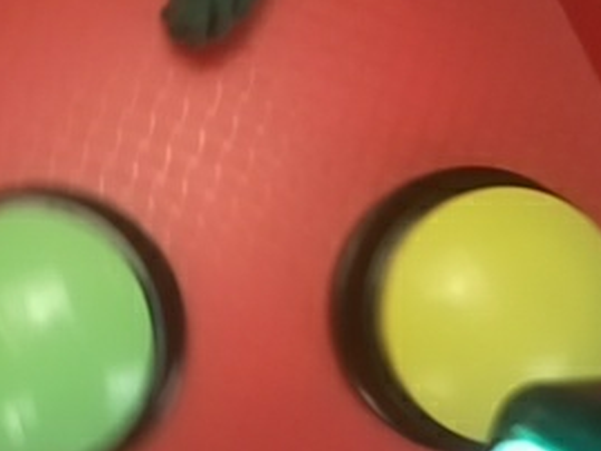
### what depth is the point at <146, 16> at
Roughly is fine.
9 in.

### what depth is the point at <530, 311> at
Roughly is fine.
8 in.

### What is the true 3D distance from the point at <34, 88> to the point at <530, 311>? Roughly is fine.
6 in.

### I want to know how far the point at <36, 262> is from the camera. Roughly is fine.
7 in.

